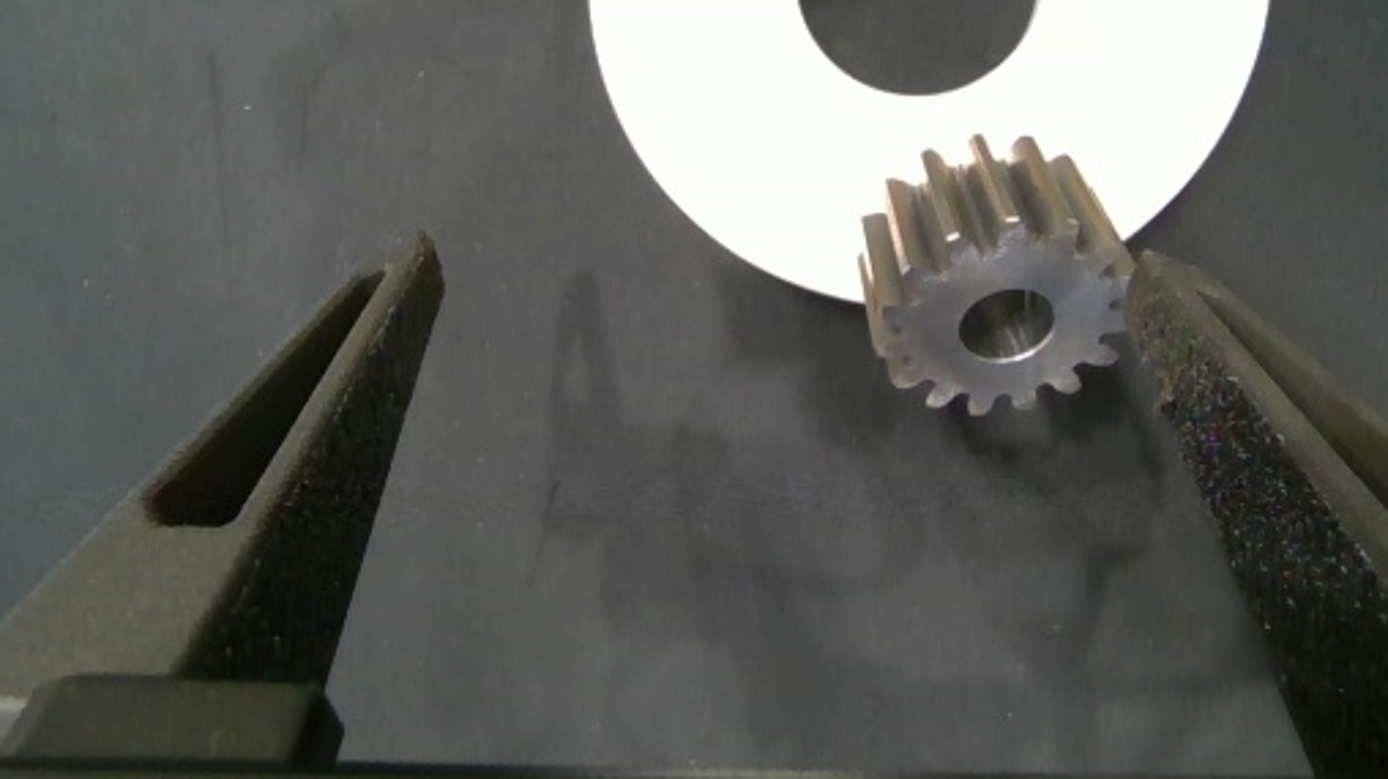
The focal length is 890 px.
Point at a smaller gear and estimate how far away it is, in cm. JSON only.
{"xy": [998, 263], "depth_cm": 13.8}
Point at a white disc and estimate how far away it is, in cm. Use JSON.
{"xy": [774, 146], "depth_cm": 18.7}
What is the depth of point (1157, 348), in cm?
11.8
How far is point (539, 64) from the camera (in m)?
0.197
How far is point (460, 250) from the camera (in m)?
0.200
